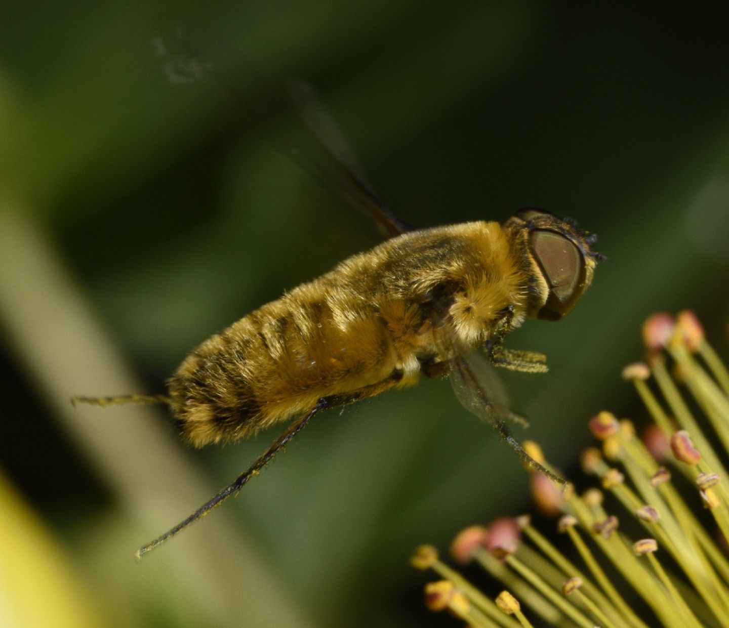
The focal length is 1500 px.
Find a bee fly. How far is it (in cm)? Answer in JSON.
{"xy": [380, 326], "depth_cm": 4.2}
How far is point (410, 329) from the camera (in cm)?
4.2
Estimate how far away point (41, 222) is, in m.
0.060
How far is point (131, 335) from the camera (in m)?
0.060
